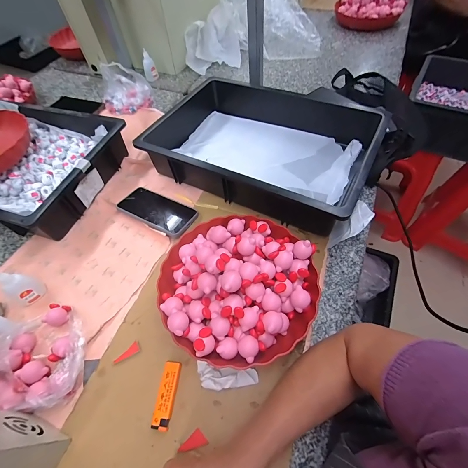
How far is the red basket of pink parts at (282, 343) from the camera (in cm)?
40.5
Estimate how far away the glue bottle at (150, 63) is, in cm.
83.9
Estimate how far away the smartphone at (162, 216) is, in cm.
54.4
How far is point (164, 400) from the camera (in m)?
0.354
